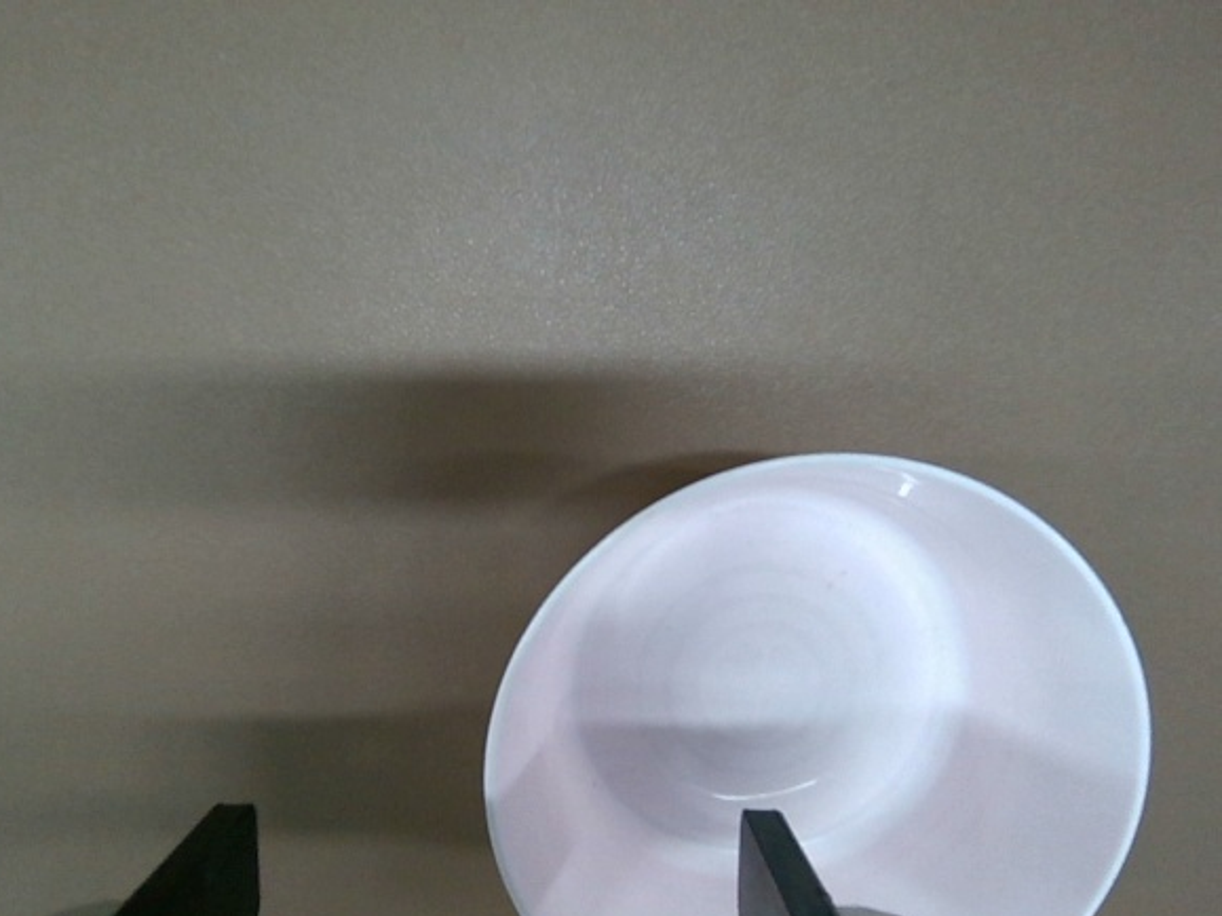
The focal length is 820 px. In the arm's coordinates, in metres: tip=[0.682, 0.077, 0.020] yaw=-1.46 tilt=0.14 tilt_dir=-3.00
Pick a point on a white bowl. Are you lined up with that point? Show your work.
White bowl: pixel (857, 644)
Going straight down, the gripper lands at: (501, 824)
Offset right in the image ≈ 0.079 m
Offset up in the image ≈ 0.027 m
Image right, in the arm's axes = (cos(yaw), sin(yaw)) = (cos(-1.46), sin(-1.46)) = (0.111, -0.994)
Image up, in the arm's axes = (-sin(yaw), cos(yaw)) = (0.994, 0.111)
Move = offset right * image right + offset up * image up = 0.079 * (0.111, -0.994) + 0.027 * (0.994, 0.111) = (0.036, -0.076) m
Target = tip + move = (0.682, 0.077) + (0.036, -0.076) = (0.718, 0.001) m
Length of the move = sqrt(0.036^2 + (-0.076)^2) = 0.084 m
Lined up (within 0.02 m)? 0.084 >= 0.02, so no
